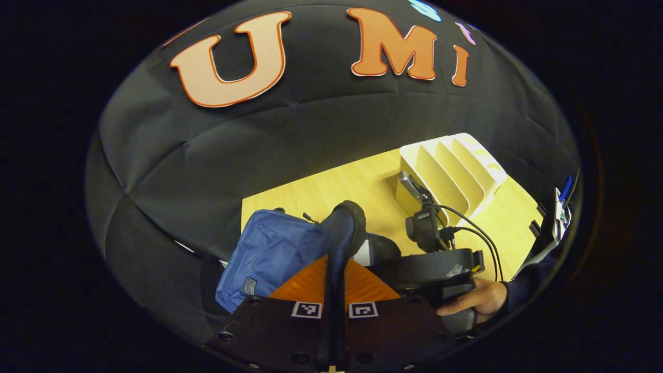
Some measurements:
quick q: the table at (331, 189) farther from cam than the point at (298, 292)? Reply YES or NO.
YES

Depth check: which is nearer the camera, the point at (311, 99) or the point at (384, 132)?
the point at (311, 99)

Give me the depth of the point at (316, 92). No need to be exact.
38 cm

Please give distance of the point at (323, 127) from the table at (331, 189). No need to be exact.
25 cm

